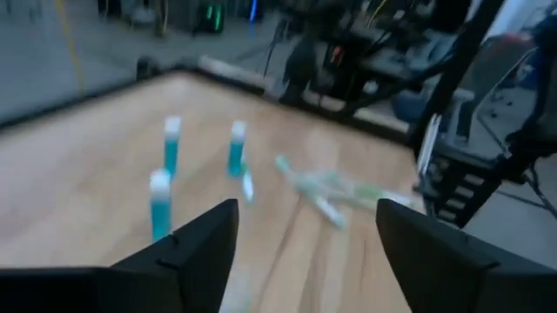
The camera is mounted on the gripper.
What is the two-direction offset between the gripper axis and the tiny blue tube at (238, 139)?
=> Left: 81 millimeters; down: 73 millimeters.
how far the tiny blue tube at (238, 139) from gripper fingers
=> Roughly 369 millimeters.
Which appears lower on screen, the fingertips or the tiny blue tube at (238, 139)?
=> The fingertips.
